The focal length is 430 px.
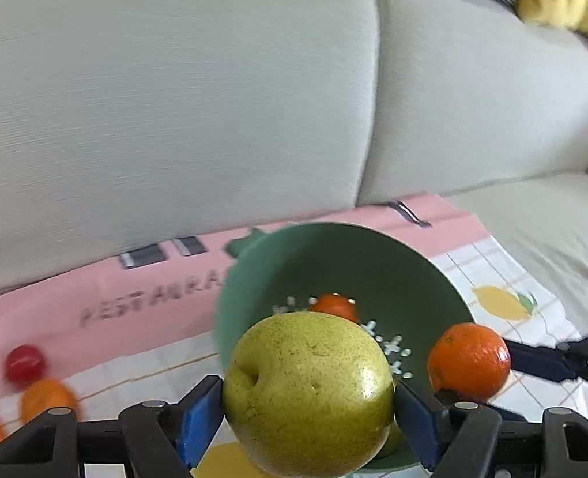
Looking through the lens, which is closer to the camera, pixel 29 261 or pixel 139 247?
pixel 29 261

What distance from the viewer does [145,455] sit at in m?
0.074

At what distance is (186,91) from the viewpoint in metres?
0.360

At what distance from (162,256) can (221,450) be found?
0.190m

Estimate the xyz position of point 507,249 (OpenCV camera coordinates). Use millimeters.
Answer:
(277, 10, 512)

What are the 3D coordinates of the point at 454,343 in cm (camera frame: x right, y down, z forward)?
(7.6, 4.9, 19.0)

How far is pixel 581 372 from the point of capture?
172 millimetres

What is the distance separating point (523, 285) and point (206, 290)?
0.364 meters

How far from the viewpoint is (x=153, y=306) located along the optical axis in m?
0.348

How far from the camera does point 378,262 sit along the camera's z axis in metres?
0.356

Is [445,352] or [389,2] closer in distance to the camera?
[445,352]

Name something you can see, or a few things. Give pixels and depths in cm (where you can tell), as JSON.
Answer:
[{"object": "small orange fruit", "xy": [334, 305]}, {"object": "red tomato", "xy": [22, 364], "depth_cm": 26.5}, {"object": "beige sofa", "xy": [109, 101], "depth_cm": 32.7}, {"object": "green bowl", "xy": [369, 268], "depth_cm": 36.1}, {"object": "pear", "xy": [308, 398], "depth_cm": 11.6}]

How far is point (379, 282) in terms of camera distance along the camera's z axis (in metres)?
0.363

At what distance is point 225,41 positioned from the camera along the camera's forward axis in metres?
0.360

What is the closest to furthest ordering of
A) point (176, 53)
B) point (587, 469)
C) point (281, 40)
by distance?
1. point (587, 469)
2. point (176, 53)
3. point (281, 40)

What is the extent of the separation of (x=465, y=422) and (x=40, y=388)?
0.271 metres

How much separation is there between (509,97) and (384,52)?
10.62 inches

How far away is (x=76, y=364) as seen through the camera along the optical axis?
0.296 m
